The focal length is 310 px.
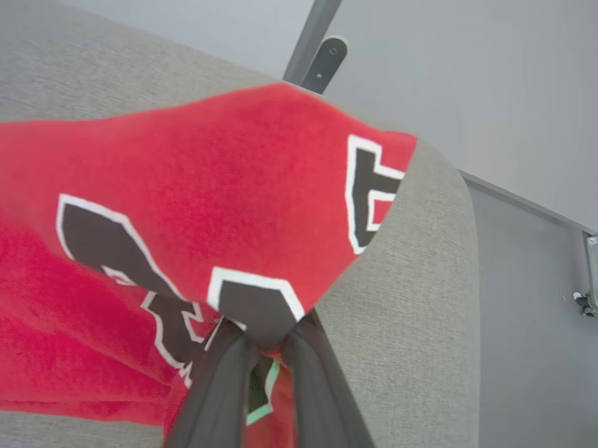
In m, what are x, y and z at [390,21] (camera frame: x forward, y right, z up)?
(0.452, 0.131, 0.293)

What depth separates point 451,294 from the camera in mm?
301

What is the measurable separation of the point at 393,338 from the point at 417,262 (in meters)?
0.07

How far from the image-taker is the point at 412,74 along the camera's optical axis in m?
0.54

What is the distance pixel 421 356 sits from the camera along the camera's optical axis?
0.879 feet

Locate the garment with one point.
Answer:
[167,205]

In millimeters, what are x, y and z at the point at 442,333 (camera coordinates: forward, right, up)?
(284, 126, -97)

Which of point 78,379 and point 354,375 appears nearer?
point 78,379

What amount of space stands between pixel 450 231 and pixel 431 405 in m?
0.16

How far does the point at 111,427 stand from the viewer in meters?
0.17

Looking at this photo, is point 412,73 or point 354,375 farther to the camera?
point 412,73

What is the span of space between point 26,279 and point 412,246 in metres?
0.29

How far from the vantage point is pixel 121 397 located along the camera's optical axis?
0.14 meters

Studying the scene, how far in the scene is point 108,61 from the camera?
231 mm

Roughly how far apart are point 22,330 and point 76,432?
0.08 m

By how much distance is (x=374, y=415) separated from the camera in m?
0.24

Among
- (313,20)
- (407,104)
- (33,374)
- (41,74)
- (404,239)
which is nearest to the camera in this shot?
(33,374)

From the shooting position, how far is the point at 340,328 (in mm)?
243
